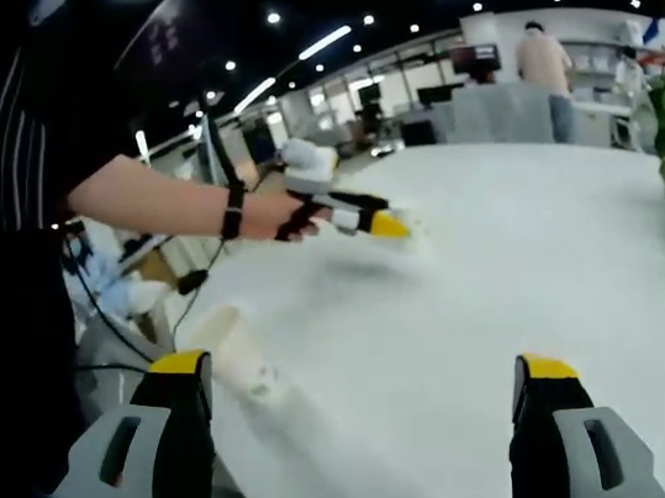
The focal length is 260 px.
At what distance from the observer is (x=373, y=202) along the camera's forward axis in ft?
1.263

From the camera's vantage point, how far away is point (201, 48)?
8.760 feet

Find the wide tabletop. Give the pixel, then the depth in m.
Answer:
(532,275), 0.264 m

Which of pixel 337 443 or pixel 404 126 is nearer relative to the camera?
pixel 337 443

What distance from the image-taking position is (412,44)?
12.651 feet

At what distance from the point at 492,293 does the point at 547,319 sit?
0.262 ft

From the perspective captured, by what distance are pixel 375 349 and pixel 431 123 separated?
4.389 meters

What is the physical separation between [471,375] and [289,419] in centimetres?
18.7

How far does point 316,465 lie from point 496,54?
3.401m

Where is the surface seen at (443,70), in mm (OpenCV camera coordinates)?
(2080, -3512, 3926)

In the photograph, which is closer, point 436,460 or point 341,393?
point 436,460

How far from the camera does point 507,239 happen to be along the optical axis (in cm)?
34.4

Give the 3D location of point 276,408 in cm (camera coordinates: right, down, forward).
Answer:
(-6.5, 17.4, 24.5)

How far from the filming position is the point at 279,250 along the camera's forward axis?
61.2cm

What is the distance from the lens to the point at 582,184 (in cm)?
37.8

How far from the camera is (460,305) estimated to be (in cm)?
28.1

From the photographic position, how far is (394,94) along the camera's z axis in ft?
14.751

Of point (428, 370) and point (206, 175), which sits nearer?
point (428, 370)
